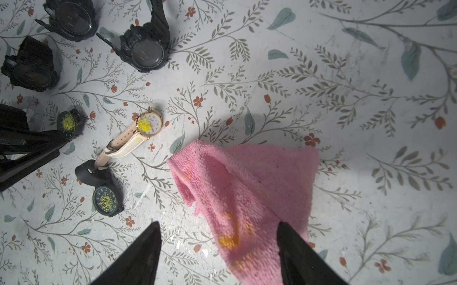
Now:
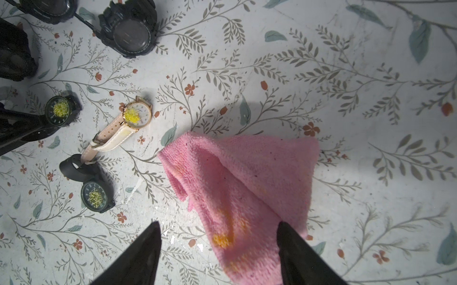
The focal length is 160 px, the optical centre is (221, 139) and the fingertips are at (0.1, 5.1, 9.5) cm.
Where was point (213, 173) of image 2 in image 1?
[220, 179]
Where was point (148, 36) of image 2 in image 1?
[162, 54]
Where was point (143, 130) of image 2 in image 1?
[154, 138]
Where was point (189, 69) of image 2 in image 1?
[198, 83]
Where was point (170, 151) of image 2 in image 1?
[179, 158]
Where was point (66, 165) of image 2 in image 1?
[81, 170]
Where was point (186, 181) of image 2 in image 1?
[194, 186]
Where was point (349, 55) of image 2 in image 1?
[346, 72]
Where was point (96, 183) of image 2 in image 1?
[108, 188]
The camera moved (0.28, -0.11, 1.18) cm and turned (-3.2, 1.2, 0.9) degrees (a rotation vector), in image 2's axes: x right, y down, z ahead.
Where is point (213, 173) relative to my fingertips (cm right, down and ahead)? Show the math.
Match in image 1: (220, 179)
Lens distortion: small
Corrected for the turn = (220, 179) rotated by (3.2, -1.2, -0.9) degrees = (217, 170)
Disparity in x = 217 − 213 = 4 px, too small to triangulate
Depth ≈ 12.9 cm
Right of the camera ≈ -0.6 cm
Down from the camera ≈ 2.5 cm
Offset = (right, down, depth) − fingertips = (-0.6, 2.5, 12.9) − (0.1, 5.1, 9.5) = (-0.7, -2.6, 3.4) cm
Would the fingertips close on that exact spot? no
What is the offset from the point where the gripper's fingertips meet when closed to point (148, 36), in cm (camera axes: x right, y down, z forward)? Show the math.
Match in image 1: (162, 54)
Lens distortion: small
Corrected for the turn = (162, 54) rotated by (3.2, -1.2, -0.9) degrees = (155, 42)
Disparity in x = 155 − 148 = 7 px, too small to triangulate
Depth ≈ 18.5 cm
Right of the camera ≈ -8.4 cm
Down from the camera ≈ -11.1 cm
Offset = (right, down, depth) − fingertips = (-8.4, -11.1, 18.5) − (0.1, 5.1, 9.5) = (-8.5, -16.2, 9.0) cm
Would the fingertips close on that exact spot? no
